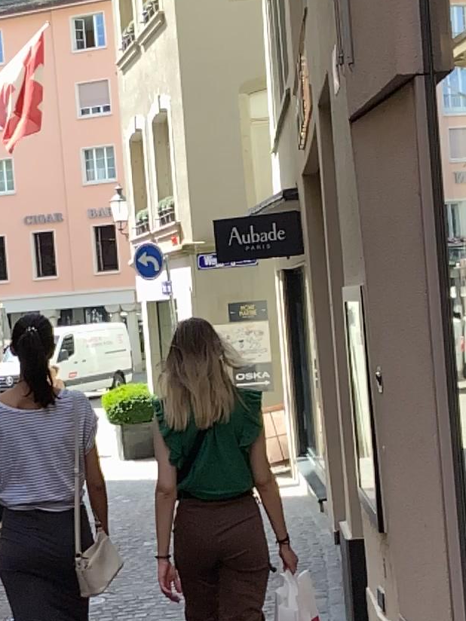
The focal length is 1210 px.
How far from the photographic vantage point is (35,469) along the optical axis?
4087mm

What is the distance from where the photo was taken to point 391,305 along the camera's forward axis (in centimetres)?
370

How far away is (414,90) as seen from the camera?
11.4 ft

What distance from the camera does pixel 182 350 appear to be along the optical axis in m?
4.17

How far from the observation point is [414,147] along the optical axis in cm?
348

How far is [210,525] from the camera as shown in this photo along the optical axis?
4.24 meters

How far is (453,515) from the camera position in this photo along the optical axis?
362 centimetres
